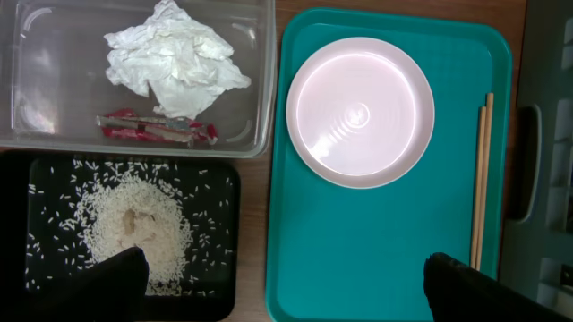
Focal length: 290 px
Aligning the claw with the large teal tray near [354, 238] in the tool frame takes 8.9 centimetres to the right and 18.6 centimetres down.
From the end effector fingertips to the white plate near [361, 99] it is 31.9 centimetres.
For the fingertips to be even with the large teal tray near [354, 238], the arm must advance 22.9 centimetres.
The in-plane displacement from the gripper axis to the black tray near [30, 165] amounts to 31.0 centimetres to the left and 8.5 centimetres down.
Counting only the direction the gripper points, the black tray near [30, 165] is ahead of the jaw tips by 23.9 centimetres.
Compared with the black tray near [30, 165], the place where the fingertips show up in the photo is lower.
